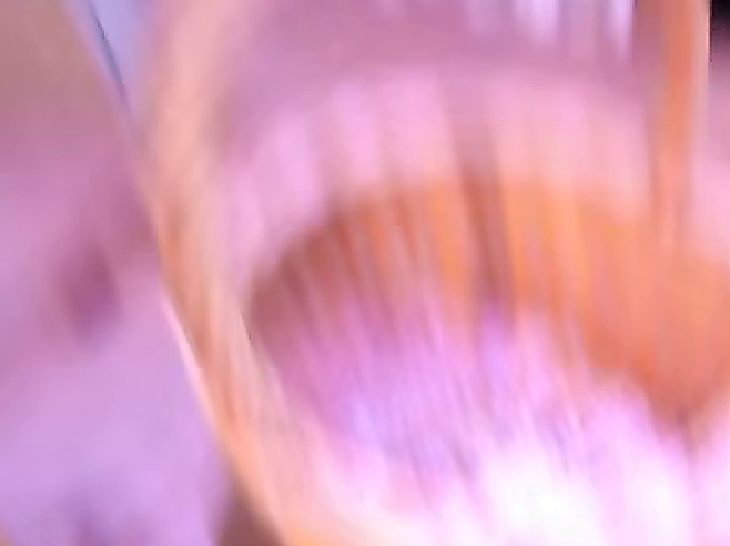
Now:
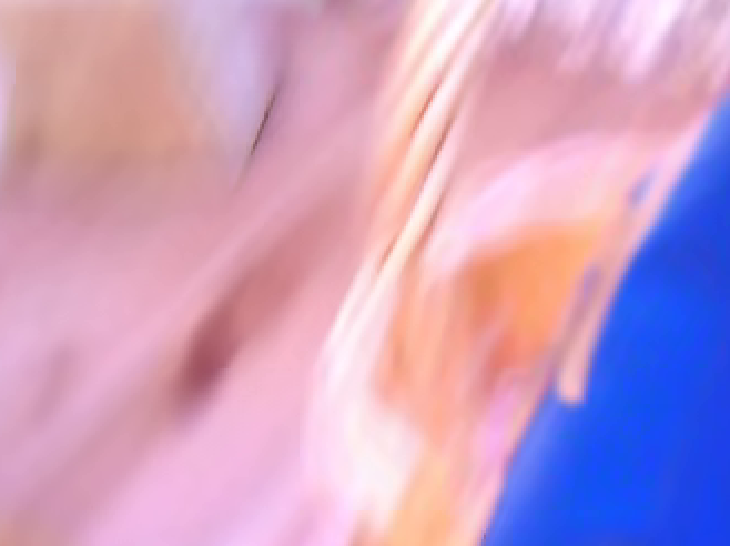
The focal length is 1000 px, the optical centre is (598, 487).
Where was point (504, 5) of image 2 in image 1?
out of view
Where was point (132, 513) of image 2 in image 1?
[22, 429]
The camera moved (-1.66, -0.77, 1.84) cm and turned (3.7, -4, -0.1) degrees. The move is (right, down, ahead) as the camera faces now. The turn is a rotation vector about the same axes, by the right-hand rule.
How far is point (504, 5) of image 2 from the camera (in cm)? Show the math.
Same point in image 1: out of view, so can't triangulate
Depth ≈ 62.9 cm
